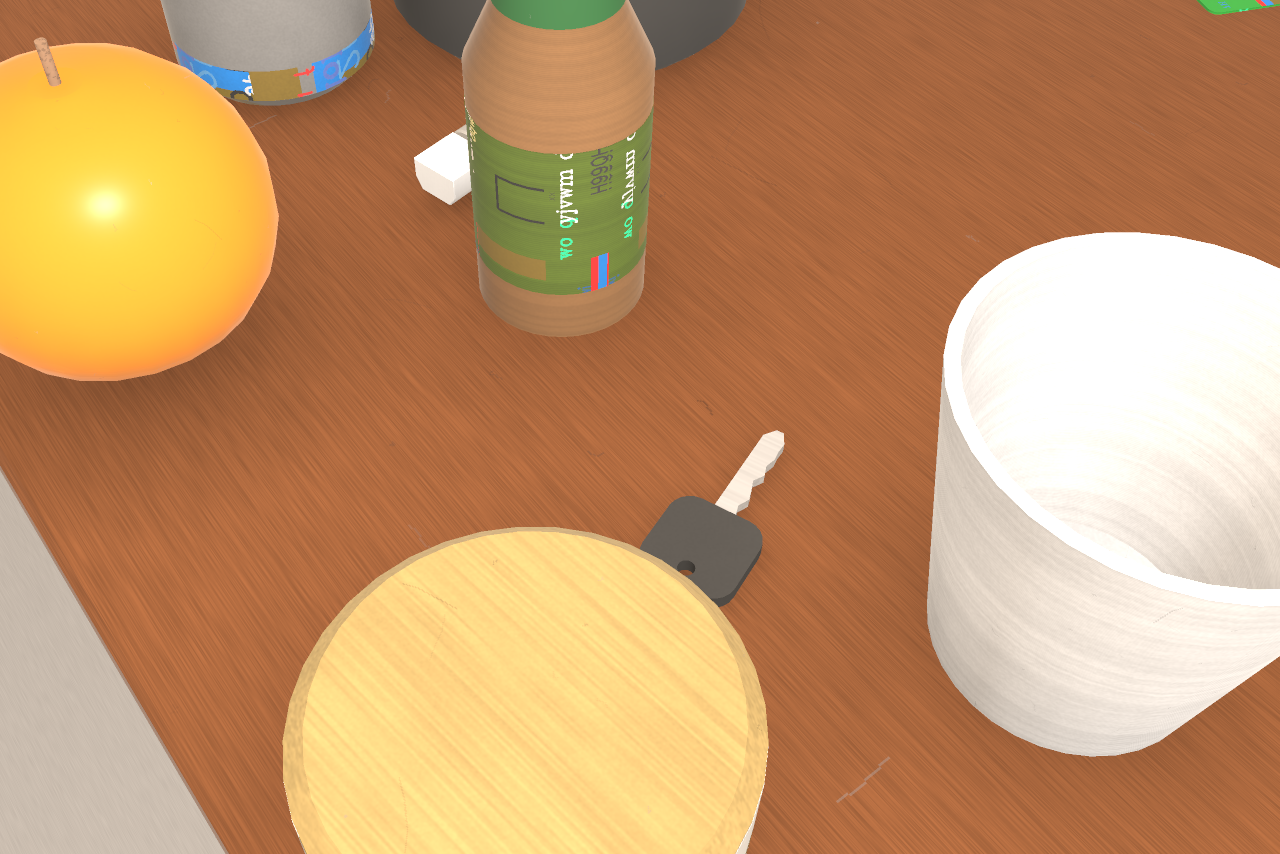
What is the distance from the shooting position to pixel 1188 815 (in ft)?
0.840

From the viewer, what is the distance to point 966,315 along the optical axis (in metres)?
0.235

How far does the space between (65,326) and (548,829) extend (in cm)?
15.2

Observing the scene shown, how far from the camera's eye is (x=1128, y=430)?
0.277m

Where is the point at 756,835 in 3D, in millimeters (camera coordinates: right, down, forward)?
(22, 79, 250)

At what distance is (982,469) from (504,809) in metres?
0.097

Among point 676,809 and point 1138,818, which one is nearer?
point 676,809

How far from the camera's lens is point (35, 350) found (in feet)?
0.929

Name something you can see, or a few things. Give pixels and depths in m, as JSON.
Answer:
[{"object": "key", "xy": [716, 529], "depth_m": 0.292}]

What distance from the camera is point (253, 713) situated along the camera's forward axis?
26.3 cm

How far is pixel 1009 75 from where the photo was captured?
1.364ft

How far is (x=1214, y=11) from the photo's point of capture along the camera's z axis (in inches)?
17.44

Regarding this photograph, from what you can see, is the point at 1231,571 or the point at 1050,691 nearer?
the point at 1050,691

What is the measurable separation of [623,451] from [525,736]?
3.93 inches

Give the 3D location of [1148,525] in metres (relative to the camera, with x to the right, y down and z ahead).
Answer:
(0.112, 0.022, 0.287)

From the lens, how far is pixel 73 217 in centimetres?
26.7

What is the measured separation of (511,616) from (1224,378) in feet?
0.488

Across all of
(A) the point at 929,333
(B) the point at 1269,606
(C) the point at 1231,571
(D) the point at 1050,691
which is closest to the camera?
(B) the point at 1269,606
